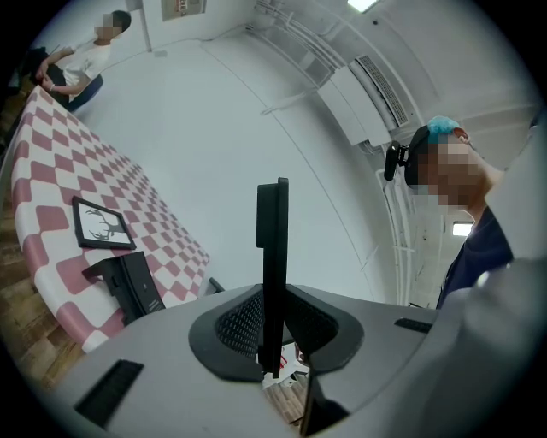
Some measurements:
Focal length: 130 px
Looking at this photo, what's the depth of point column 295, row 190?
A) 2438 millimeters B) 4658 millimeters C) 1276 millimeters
C

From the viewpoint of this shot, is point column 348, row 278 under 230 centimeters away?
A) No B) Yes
B

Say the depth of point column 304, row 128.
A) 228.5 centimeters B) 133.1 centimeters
B

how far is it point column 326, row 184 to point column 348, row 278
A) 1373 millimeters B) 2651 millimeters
A

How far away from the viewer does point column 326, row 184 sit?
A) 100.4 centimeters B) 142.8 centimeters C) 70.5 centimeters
B

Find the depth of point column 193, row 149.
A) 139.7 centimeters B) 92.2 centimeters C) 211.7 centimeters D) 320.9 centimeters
B

